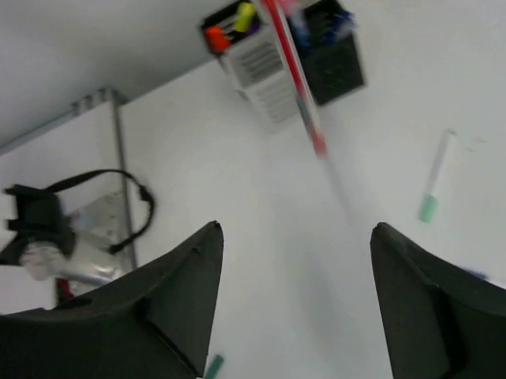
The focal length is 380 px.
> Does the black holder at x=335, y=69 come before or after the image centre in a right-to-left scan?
Before
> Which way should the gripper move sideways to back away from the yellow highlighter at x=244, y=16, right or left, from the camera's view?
Right
